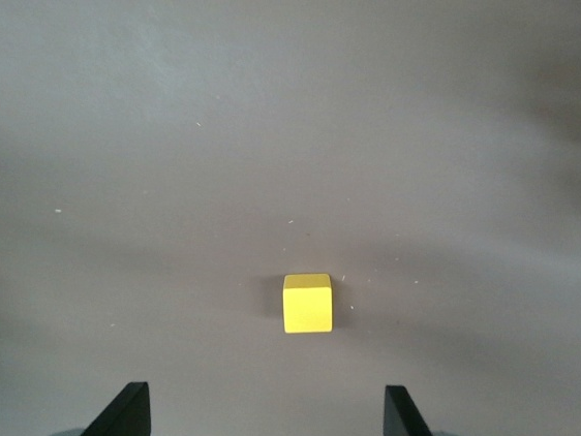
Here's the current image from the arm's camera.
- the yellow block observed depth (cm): 41
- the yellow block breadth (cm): 5
